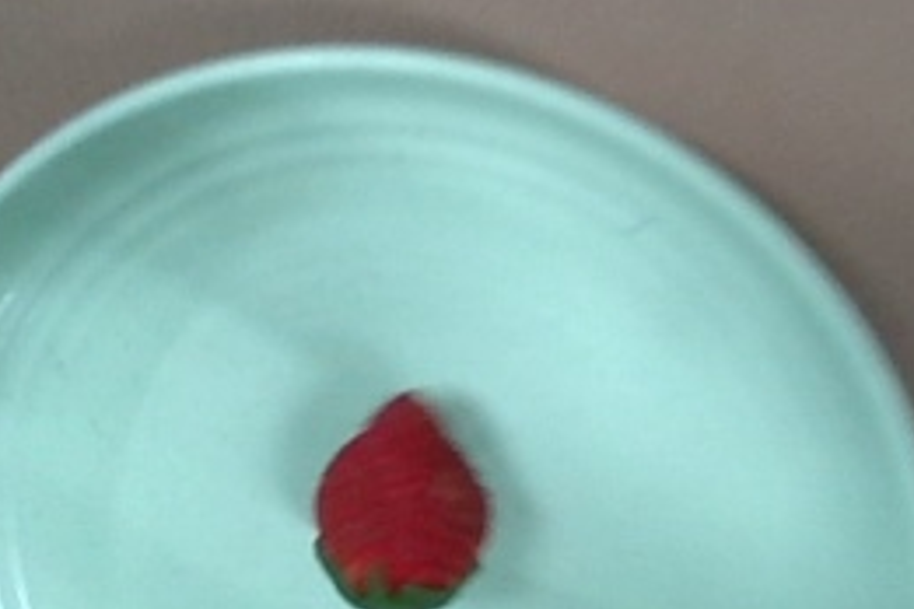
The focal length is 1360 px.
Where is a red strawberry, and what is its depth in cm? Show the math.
Pixel: (397, 495)
Edge pixels: (341, 448), (457, 588)
Size in the image = √((457 - 341)² + (588 - 448)²) = 182 px
Actual size ≈ 3.2 cm
Depth = focal length · actual size / size in the image = 1360 · 3.2 / 182 = 23.9 cm
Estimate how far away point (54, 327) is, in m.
0.251
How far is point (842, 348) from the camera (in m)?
0.221
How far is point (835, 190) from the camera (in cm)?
23.7
